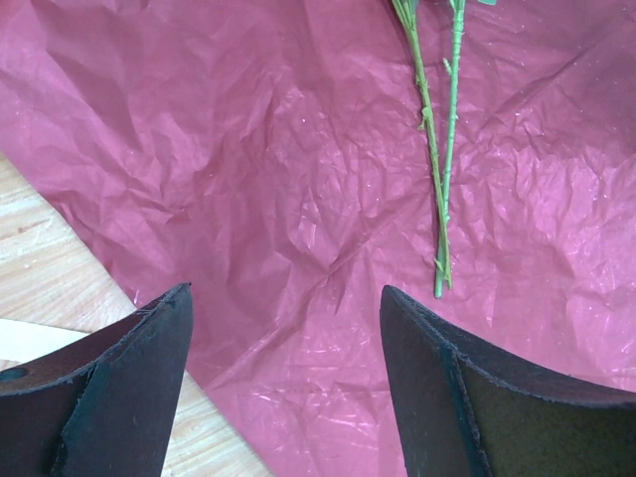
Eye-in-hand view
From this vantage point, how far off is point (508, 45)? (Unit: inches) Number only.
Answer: 14.8
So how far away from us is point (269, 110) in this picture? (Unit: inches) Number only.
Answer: 12.5
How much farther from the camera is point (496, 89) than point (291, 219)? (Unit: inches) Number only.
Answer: 2.1
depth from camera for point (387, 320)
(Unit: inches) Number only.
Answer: 5.5
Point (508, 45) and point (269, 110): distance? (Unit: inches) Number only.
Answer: 8.5
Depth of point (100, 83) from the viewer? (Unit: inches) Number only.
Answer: 10.6
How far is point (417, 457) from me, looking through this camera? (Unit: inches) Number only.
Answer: 4.3
